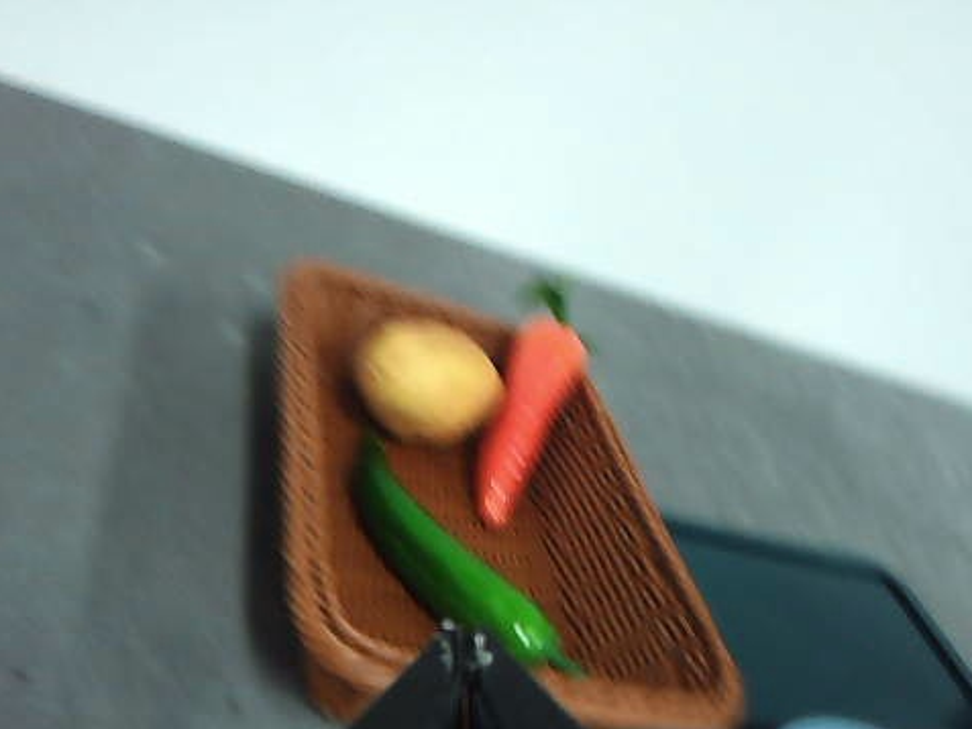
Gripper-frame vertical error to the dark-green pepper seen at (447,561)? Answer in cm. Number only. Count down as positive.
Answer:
11
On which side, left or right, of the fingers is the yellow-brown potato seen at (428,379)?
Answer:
left
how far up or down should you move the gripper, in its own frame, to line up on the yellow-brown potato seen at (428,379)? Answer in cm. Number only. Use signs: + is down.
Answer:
5
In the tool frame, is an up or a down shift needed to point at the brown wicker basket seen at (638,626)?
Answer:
down
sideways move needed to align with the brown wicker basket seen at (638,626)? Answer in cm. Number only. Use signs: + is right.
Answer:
8
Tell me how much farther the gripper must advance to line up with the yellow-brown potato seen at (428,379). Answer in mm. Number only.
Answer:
354
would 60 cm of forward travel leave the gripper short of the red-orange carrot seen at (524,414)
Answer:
No
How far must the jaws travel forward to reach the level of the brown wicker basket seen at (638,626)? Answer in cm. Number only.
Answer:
26
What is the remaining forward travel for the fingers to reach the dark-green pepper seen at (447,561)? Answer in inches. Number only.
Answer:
10
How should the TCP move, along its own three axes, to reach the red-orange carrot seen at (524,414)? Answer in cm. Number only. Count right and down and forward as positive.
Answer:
[3, 8, 38]
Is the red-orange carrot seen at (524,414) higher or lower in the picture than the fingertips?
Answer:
Higher
